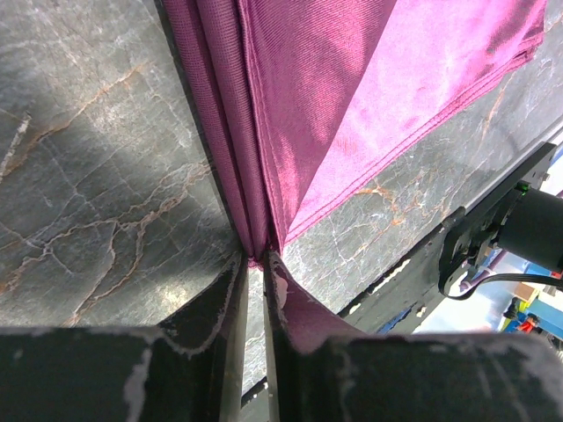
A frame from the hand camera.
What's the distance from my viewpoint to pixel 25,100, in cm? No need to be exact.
8cm
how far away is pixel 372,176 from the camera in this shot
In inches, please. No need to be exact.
7in
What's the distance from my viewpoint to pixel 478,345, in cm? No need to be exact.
3cm
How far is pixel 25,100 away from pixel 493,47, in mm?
230mm
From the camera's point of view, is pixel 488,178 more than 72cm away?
nope
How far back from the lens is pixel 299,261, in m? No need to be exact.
0.18m
